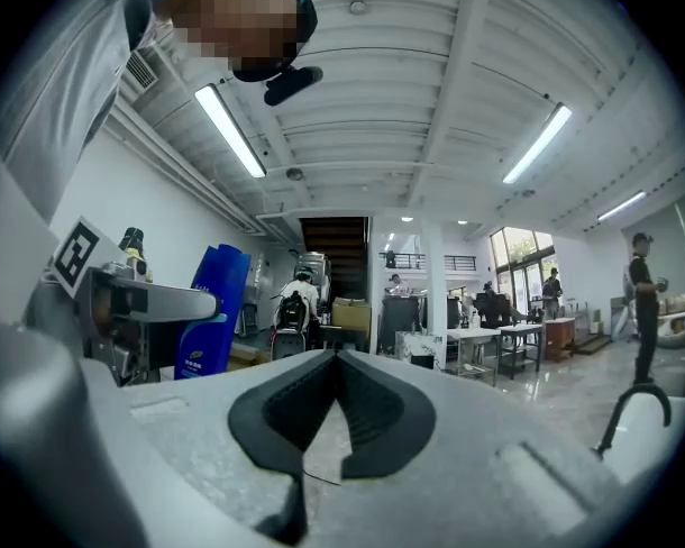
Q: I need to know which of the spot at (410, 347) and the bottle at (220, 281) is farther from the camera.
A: The spot at (410, 347)
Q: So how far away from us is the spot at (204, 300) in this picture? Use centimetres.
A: 11.5 centimetres
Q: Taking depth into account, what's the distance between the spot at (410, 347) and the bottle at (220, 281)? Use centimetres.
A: 195.9 centimetres
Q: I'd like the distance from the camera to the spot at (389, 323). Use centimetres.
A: 248.8 centimetres
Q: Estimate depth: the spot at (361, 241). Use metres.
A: 3.410 metres
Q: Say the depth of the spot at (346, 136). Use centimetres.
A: 153.6 centimetres
